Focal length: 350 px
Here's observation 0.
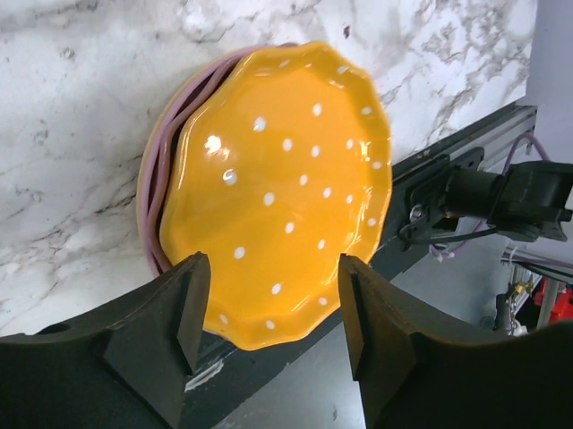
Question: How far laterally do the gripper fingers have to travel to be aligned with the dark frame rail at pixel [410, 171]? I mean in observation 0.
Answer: 0.152 m right

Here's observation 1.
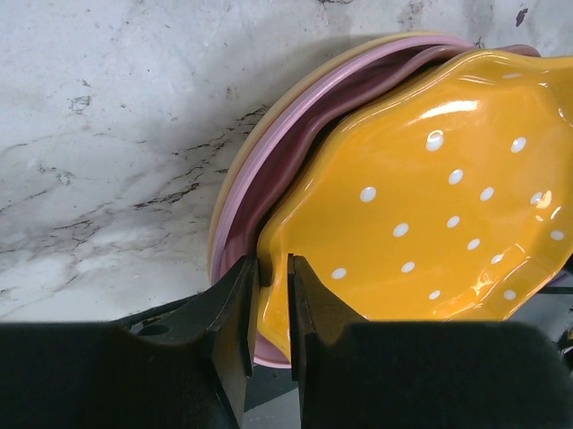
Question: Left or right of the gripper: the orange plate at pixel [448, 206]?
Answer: right

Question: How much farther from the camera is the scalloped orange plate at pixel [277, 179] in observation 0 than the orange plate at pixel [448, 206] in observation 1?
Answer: 0.047 m

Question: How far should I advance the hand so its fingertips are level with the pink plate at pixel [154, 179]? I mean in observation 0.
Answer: approx. 0.047 m

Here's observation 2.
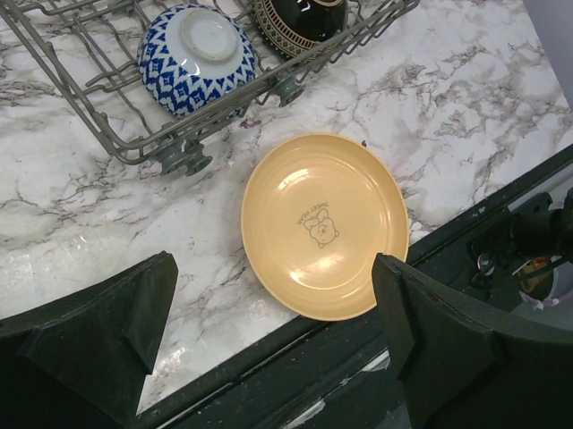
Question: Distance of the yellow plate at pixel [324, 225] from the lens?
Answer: approx. 0.396 m

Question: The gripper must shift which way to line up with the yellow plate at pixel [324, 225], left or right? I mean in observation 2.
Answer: right

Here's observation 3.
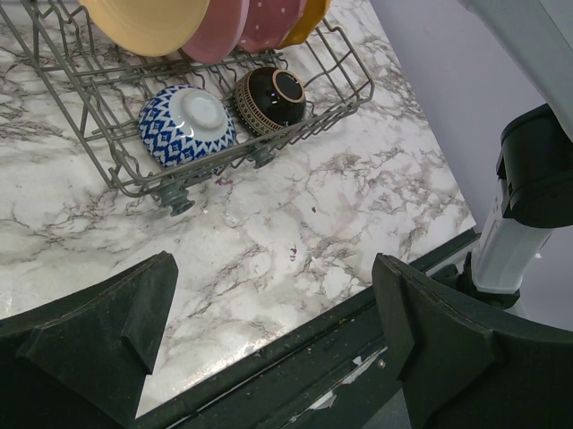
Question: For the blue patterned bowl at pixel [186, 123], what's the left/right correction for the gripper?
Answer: 0.105 m left

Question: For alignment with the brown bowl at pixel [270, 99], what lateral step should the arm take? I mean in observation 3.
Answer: 0.018 m left

